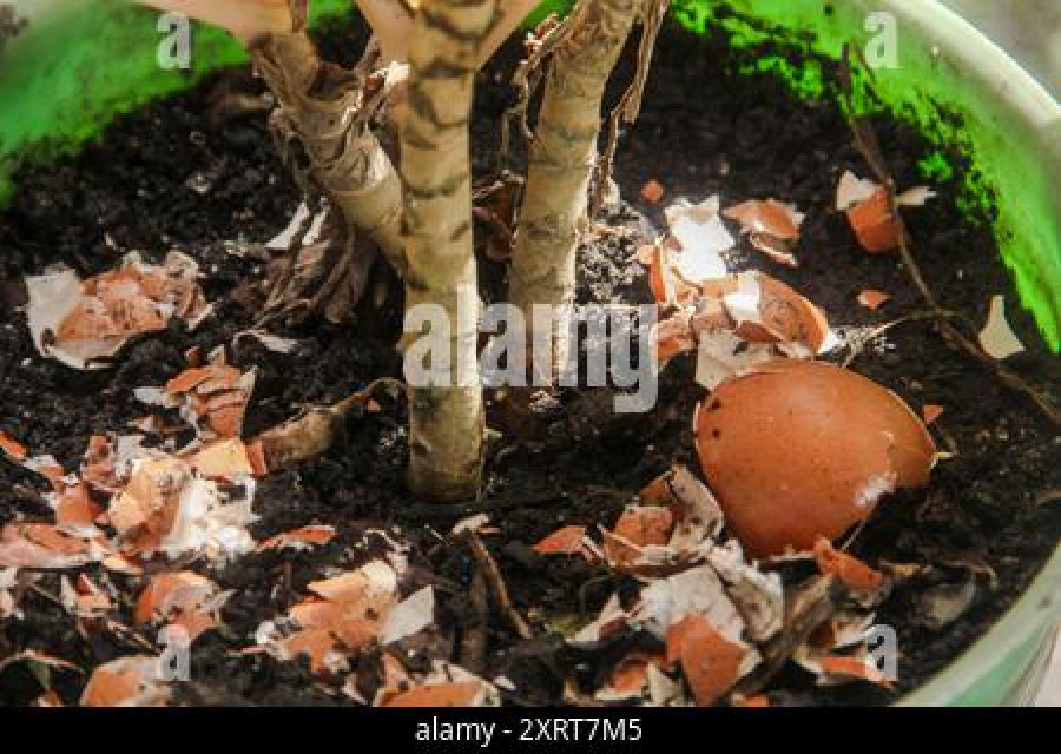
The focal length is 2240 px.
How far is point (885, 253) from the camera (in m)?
0.506
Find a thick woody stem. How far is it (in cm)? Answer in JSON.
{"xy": [335, 135], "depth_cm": 42.8}
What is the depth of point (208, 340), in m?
0.483
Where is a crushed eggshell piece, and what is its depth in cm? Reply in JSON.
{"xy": [109, 307], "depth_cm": 49.0}
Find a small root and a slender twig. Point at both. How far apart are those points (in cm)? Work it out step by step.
Small root: pixel (317, 427), depth ~ 45.6 cm
Slender twig: pixel (496, 583), depth ~ 42.9 cm
Gap in the image plane ~ 4.7 cm
Depth gap = 45.6 - 42.9 = 2.7 cm
Straight-line distance = sqrt(gap in the image plane**2 + depth gap**2) = sqrt(4.7**2 + 2.7**2) = 5.4 cm
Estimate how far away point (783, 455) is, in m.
0.430
